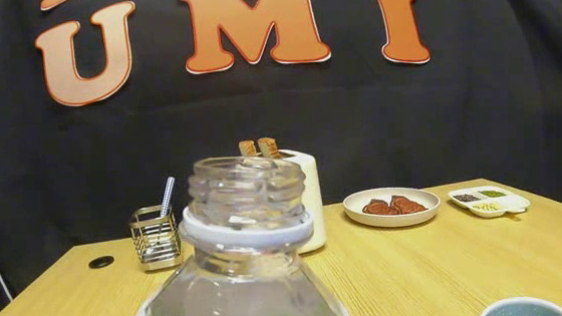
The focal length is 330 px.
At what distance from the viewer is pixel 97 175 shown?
0.688 meters

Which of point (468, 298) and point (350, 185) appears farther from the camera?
point (350, 185)

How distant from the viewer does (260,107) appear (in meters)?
0.750

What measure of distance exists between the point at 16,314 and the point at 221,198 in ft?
1.589

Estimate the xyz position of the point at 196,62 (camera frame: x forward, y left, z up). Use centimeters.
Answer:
(71.9, 18.6, 26.1)

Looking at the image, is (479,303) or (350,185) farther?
(350,185)

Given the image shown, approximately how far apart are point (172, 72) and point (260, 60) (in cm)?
20.4

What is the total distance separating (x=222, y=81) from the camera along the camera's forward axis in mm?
732

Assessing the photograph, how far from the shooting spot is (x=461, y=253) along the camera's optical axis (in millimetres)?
401

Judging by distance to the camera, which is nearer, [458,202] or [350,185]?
[458,202]

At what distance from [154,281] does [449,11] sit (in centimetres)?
115.0

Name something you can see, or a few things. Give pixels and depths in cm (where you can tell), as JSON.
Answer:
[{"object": "wire holder", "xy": [154, 237]}, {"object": "plate", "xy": [392, 208]}, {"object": "small divided dish", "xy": [489, 202], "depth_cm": 58.0}]

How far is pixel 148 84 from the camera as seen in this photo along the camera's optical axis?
701 millimetres

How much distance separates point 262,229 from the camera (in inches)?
2.93

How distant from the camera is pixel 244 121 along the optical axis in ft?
2.443

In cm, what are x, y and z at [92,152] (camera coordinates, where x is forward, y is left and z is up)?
(68.4, 43.4, 3.2)

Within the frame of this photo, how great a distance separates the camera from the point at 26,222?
62.8 centimetres

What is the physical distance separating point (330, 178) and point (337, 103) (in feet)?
0.681
